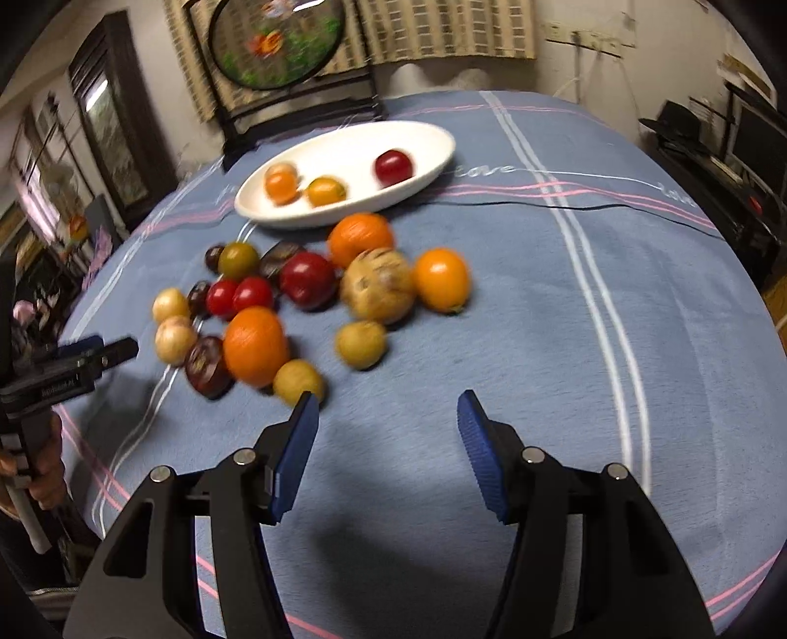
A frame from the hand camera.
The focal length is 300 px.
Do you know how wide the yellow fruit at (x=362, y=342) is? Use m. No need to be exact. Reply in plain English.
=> Side to side, the width of the yellow fruit at (x=362, y=342) is about 0.03 meters.
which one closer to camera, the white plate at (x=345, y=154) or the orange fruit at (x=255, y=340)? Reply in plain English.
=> Between the white plate at (x=345, y=154) and the orange fruit at (x=255, y=340), the lens is nearest to the orange fruit.
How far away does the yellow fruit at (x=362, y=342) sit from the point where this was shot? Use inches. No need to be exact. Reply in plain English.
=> In camera coordinates, the yellow fruit at (x=362, y=342) has a depth of 6 inches.
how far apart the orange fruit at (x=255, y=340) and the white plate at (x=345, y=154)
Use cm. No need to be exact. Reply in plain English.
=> The estimated distance from the white plate at (x=345, y=154) to the orange fruit at (x=255, y=340) is 33 centimeters.
